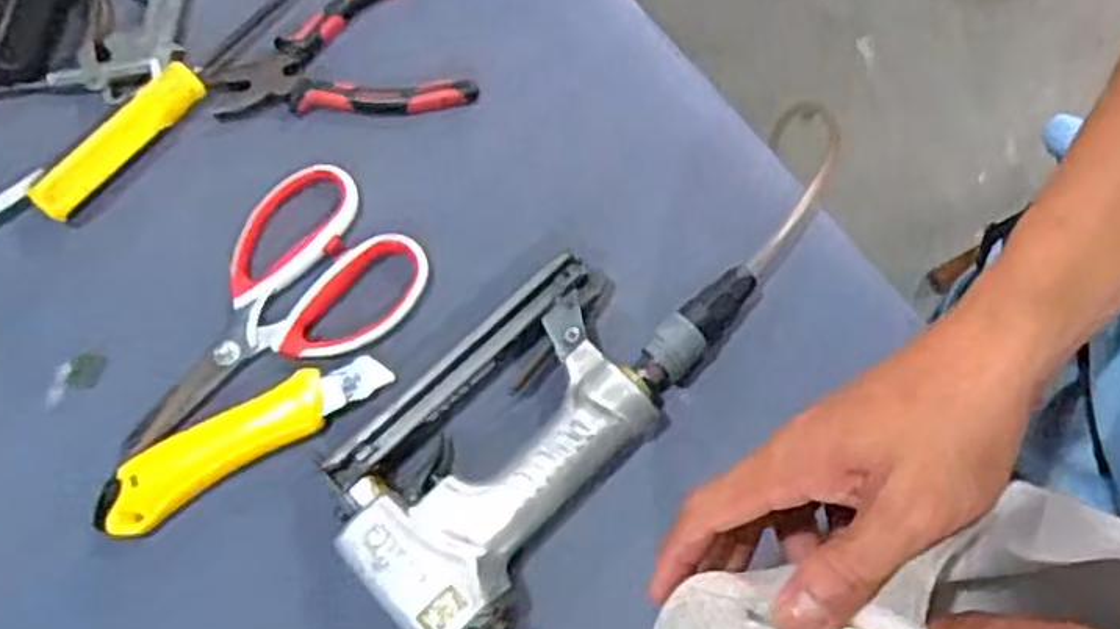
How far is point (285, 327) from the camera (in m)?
0.554
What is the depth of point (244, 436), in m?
0.541
